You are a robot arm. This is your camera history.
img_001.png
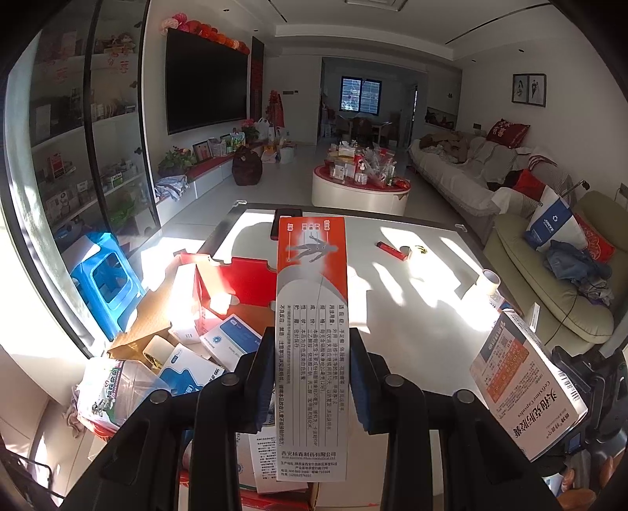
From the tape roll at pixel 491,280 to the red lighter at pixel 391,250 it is 9.6 in.
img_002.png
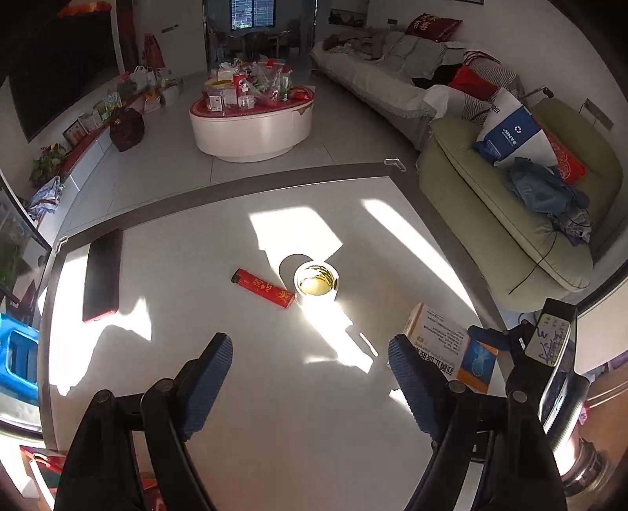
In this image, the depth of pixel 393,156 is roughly 57.0 in.
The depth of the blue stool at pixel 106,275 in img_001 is 39.3 in.
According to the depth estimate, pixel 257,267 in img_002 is 11.7 in from the camera.
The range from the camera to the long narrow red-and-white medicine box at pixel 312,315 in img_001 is 4.2 in.
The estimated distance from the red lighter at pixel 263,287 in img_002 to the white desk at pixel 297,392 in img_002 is 4.9 in.
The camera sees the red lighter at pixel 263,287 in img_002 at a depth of 10.9 in.
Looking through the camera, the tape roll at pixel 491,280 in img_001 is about 15.7 in away.
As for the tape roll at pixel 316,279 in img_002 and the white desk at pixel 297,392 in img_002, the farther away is the tape roll.
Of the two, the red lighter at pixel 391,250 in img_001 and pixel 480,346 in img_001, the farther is the red lighter at pixel 391,250 in img_001.
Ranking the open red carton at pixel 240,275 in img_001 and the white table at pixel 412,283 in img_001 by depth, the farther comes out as the white table.
